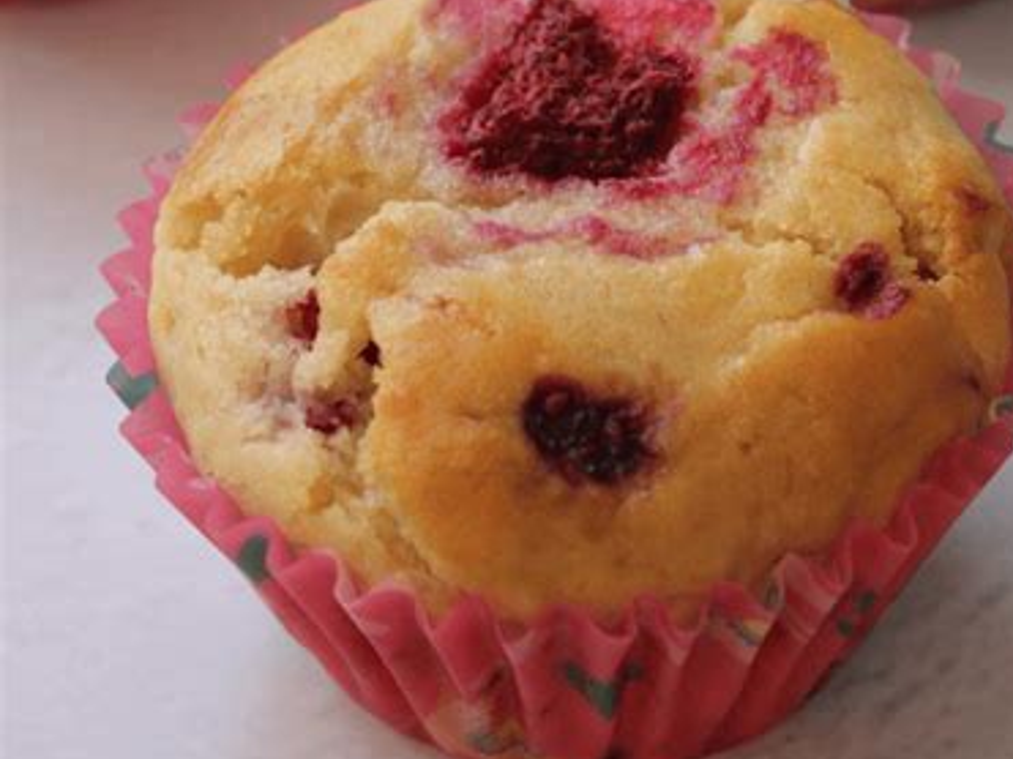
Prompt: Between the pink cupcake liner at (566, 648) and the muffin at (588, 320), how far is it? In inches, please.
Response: It comes to 1.0in.

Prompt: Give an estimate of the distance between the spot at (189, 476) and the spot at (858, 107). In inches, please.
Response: I'd say 2.4in.

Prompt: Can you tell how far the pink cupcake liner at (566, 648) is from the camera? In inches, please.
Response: Somewhere near 12.0in.

